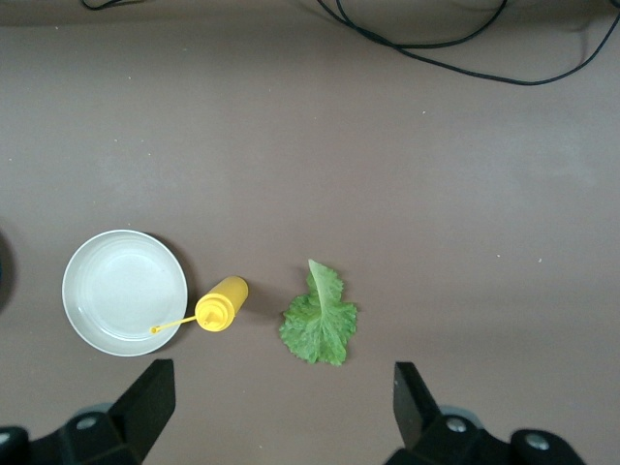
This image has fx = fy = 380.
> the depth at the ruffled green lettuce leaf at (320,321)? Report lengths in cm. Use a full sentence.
The depth of the ruffled green lettuce leaf at (320,321) is 57.2 cm.
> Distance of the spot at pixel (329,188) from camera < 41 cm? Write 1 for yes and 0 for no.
0
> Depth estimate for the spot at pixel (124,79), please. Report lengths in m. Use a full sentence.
Looking through the camera, the spot at pixel (124,79) is about 0.583 m away.
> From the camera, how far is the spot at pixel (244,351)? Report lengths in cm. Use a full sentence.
The spot at pixel (244,351) sits 60.0 cm from the camera.
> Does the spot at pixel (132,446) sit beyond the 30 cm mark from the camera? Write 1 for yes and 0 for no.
0
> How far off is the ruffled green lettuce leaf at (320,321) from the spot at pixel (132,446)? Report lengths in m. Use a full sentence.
The distance of the spot at pixel (132,446) from the ruffled green lettuce leaf at (320,321) is about 0.467 m.
